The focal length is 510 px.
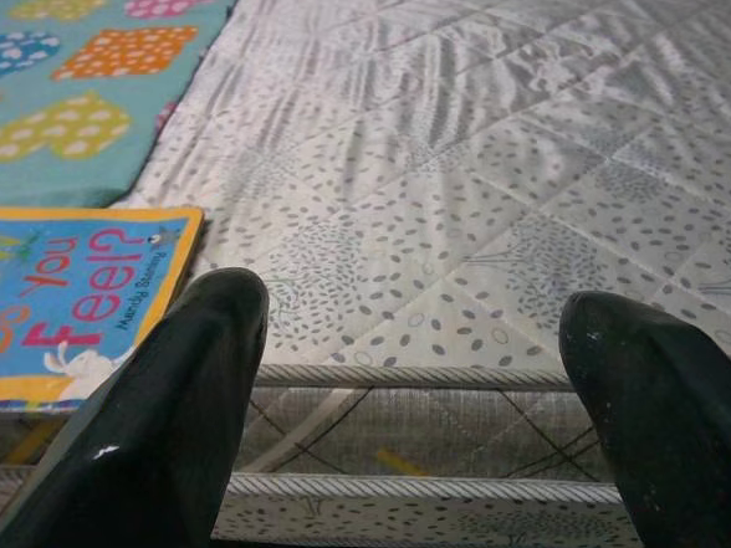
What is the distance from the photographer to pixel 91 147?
0.455 metres

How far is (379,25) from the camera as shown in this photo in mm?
627

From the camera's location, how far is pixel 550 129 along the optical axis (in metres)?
0.450

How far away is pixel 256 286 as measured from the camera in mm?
99

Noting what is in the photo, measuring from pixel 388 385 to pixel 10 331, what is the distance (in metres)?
0.225

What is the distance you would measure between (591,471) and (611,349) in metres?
0.242

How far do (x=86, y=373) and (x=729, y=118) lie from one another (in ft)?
1.803

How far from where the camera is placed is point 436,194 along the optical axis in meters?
0.390

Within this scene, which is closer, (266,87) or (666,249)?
(666,249)

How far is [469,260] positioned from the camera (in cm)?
34.0

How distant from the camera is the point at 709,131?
0.438 metres

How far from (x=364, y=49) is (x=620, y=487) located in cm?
58.1

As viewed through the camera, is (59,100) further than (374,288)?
Yes

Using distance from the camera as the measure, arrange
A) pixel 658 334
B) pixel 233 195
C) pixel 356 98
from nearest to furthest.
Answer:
pixel 658 334, pixel 233 195, pixel 356 98

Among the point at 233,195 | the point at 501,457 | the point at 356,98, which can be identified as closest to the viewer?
the point at 501,457

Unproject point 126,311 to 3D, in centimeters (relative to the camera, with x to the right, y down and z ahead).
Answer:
(-14.5, 2.3, 31.1)

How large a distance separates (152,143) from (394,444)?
0.343 metres

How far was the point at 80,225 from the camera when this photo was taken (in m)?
0.373

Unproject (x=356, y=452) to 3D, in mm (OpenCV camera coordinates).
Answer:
(-5, 104, 291)

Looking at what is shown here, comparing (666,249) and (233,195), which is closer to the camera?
(666,249)

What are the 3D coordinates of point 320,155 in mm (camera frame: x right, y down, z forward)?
(-39, -100, 434)

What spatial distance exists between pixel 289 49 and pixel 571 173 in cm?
36.4

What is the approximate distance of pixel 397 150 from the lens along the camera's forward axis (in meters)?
0.434
